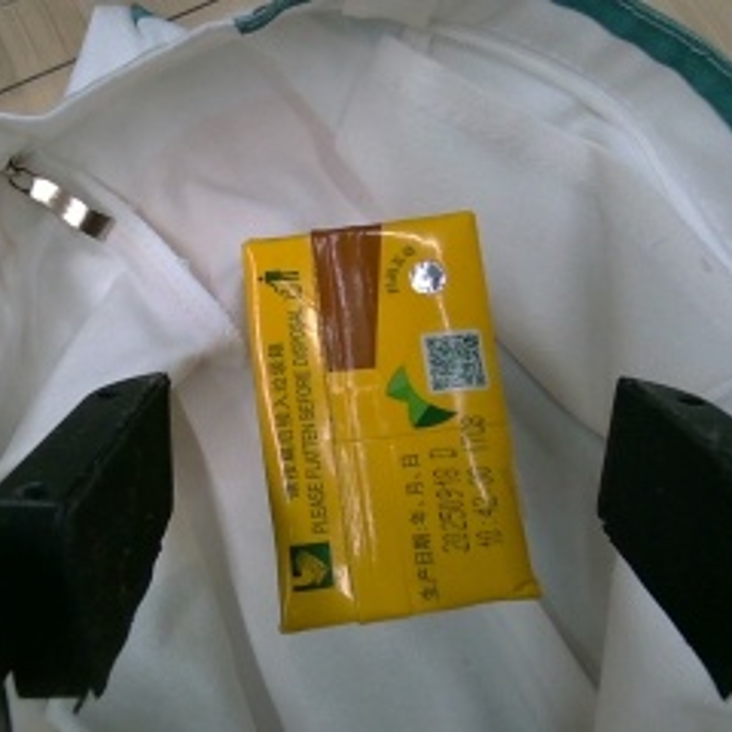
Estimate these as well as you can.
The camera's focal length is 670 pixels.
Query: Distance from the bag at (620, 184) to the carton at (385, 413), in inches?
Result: approximately 4.6 inches
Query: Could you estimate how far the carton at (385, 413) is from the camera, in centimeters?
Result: approximately 10.4 centimeters
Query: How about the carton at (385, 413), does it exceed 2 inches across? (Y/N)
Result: N
